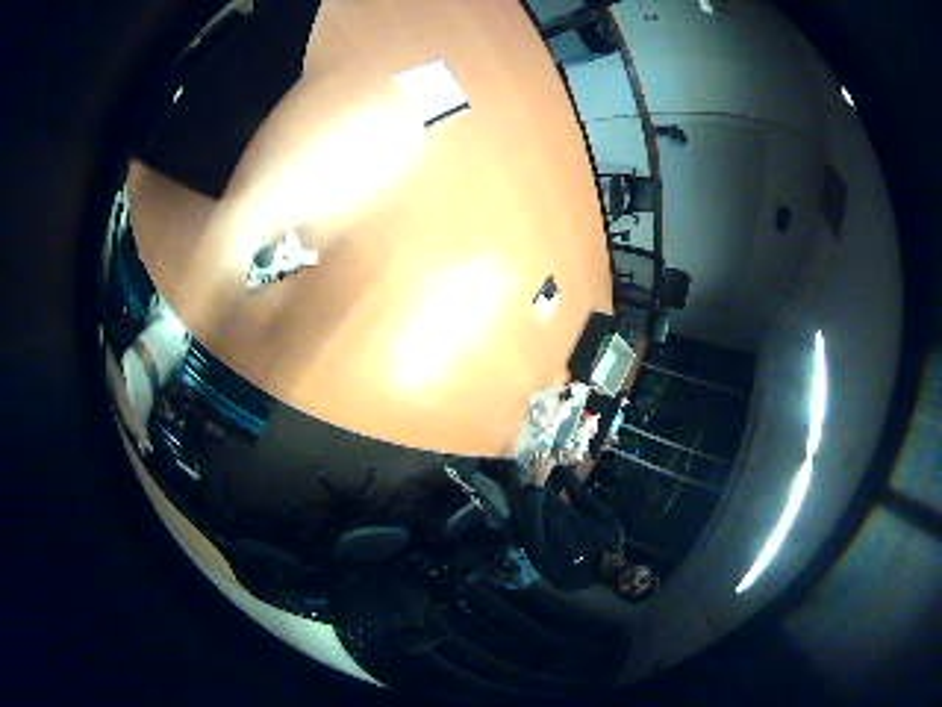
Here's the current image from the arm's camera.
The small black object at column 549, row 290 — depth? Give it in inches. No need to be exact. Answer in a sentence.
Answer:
I'd estimate 35 inches.
